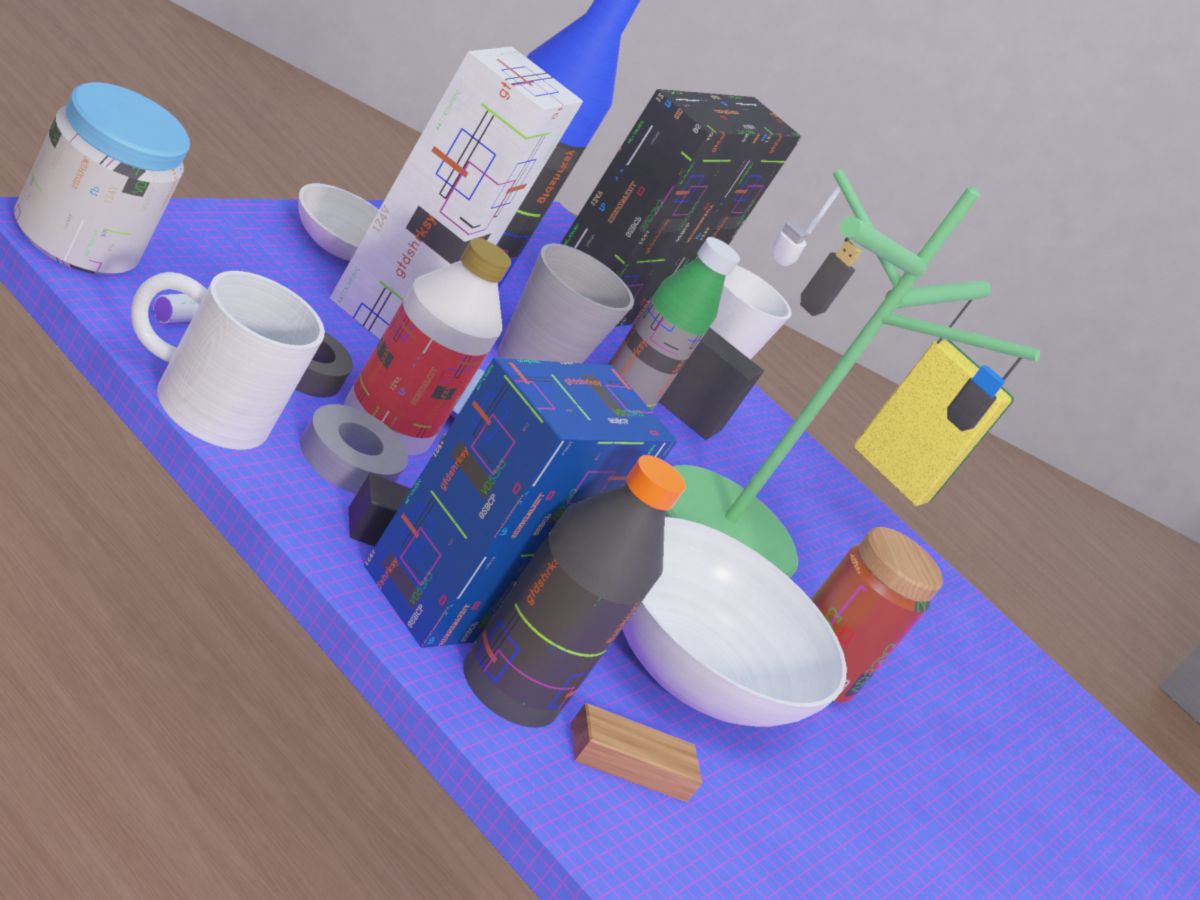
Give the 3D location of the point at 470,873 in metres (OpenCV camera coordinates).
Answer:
(-0.166, 0.544, 2.237)

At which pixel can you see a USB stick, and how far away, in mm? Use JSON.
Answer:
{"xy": [829, 279], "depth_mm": 1093}

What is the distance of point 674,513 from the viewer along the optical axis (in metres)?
1.27

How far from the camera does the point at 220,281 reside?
105.0cm

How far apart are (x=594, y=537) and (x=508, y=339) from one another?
42.1 centimetres

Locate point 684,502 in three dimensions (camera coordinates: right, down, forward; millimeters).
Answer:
(63, 39, 1294)

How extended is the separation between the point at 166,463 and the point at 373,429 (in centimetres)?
13.8

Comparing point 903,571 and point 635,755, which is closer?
point 635,755

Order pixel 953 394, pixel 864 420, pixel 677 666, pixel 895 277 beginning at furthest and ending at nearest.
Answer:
pixel 864 420
pixel 953 394
pixel 895 277
pixel 677 666

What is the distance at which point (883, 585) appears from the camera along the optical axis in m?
1.16

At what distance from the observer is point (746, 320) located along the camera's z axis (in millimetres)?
1461

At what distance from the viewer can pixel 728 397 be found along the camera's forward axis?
1.42 meters

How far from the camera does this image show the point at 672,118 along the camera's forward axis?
54.86 inches

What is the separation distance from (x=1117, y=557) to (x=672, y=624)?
3.49m

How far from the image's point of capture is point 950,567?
58.96 inches

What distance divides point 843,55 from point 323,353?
3114 millimetres

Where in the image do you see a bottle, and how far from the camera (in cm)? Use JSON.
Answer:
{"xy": [674, 322], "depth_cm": 133.1}

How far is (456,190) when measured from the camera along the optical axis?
3.980ft

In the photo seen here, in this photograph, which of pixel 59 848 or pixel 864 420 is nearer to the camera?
pixel 59 848
